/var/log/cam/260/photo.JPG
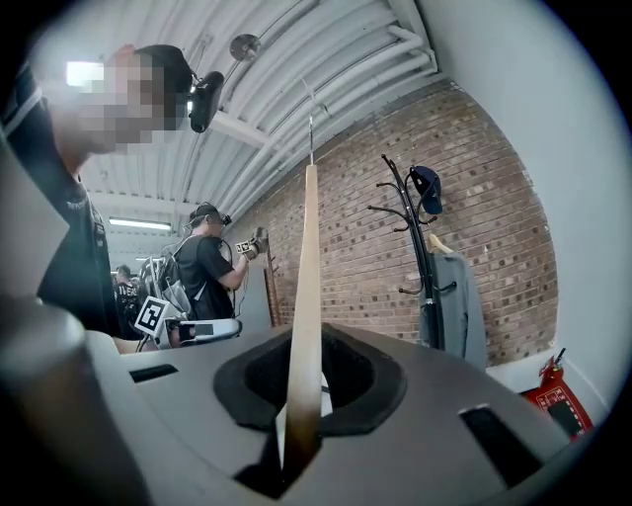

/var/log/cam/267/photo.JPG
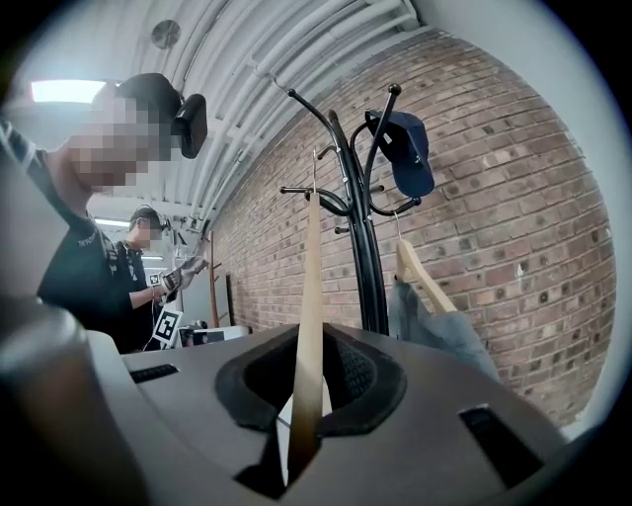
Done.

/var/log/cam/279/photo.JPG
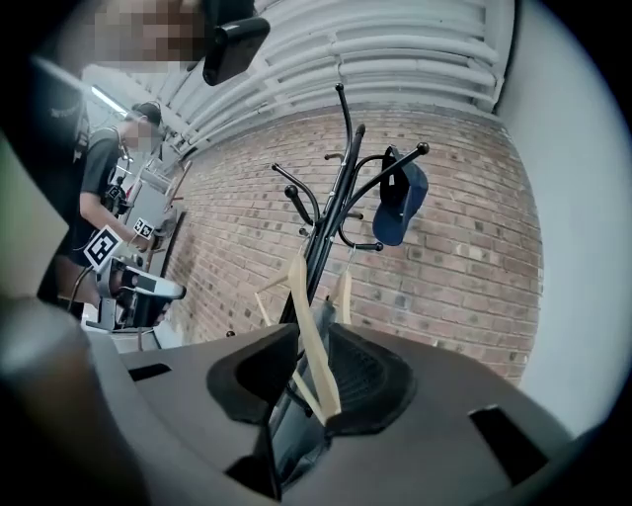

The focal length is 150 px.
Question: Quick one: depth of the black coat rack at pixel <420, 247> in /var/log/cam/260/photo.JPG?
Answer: 63.1 centimetres

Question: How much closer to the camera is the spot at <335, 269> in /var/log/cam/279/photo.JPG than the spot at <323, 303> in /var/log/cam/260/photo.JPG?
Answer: 75.3 centimetres

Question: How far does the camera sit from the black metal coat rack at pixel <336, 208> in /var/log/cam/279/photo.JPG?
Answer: 31.9 centimetres

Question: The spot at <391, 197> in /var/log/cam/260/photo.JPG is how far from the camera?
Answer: 98.4 centimetres

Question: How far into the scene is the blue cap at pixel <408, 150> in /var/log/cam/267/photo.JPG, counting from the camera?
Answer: 34.9 centimetres

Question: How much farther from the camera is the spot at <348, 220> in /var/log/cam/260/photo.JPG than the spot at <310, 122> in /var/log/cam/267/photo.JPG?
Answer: 36.3 centimetres

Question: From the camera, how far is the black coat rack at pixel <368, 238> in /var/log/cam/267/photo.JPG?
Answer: 28.2 centimetres

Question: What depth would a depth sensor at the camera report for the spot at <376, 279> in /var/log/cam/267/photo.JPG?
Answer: 26.5 centimetres

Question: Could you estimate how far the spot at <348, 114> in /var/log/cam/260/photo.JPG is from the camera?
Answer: 105.1 centimetres

